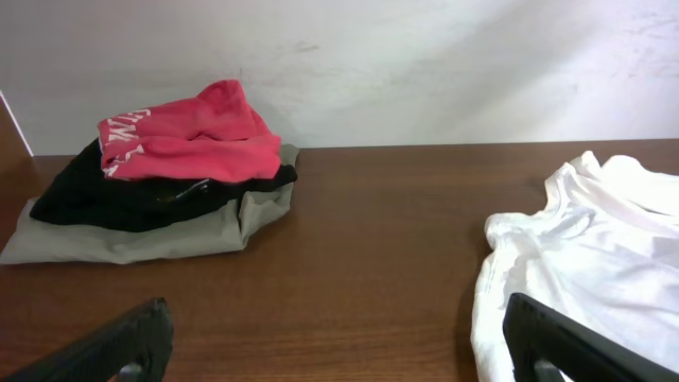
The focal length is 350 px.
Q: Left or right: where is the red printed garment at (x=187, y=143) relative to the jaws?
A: left
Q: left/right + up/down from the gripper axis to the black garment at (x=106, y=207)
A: left 26.5 centimetres; down 11.4 centimetres
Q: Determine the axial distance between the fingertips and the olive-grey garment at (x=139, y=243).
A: approximately 23.6 centimetres
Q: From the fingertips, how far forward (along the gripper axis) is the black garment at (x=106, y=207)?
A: approximately 26.8 centimetres
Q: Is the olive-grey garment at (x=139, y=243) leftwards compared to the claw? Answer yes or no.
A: yes
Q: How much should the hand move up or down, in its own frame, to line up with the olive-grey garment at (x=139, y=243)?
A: down 14.1 centimetres
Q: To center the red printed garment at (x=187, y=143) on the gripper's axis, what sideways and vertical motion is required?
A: left 18.4 centimetres; down 5.7 centimetres
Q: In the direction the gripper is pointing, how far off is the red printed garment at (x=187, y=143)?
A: approximately 32.2 centimetres
